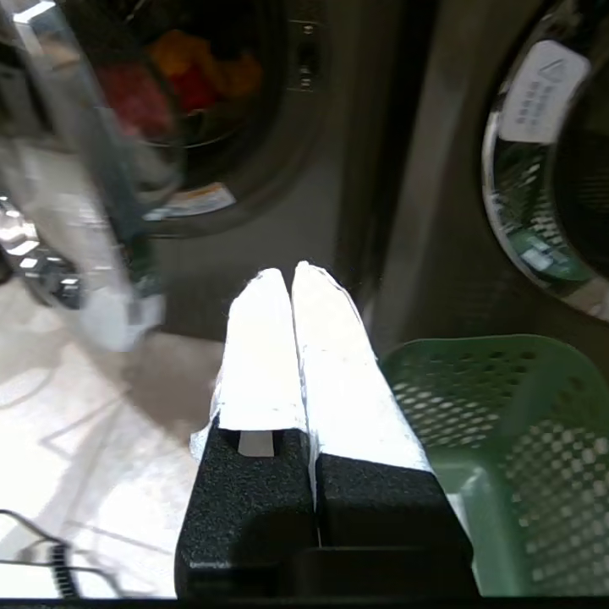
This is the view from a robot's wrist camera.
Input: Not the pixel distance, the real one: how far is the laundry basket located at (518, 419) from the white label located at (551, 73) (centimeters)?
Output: 49.0 cm.
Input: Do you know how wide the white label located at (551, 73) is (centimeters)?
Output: 5.6 cm.
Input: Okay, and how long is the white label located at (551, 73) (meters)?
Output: 0.092 m.
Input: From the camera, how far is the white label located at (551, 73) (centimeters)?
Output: 47.6 cm.
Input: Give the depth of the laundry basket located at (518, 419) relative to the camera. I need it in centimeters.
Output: 77.1 cm.
